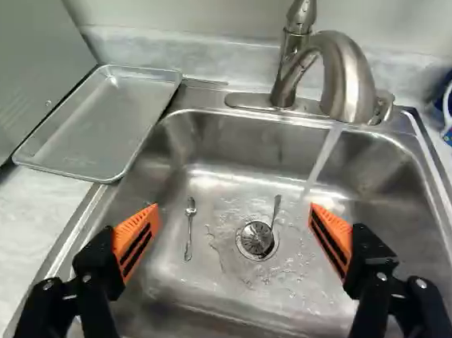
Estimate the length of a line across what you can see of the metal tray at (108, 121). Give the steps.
Real size ~ 32.4 cm
Endpoints: (59, 173), (159, 69)
Size in pixels = sqrt((159 - 59)**2 + (173 - 69)**2) = 144 px
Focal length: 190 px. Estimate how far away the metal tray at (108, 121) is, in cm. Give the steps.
Distance from the camera = focal length * real size / size in pixels = 190 * 32.4 / 144 = 42.8 cm
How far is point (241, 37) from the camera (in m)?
0.435
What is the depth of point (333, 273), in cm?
44.2
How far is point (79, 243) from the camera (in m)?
0.288
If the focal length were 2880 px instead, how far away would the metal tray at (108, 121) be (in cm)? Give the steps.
Distance from the camera = focal length * real size / size in pixels = 2880 * 32.4 / 144 = 648.0 cm
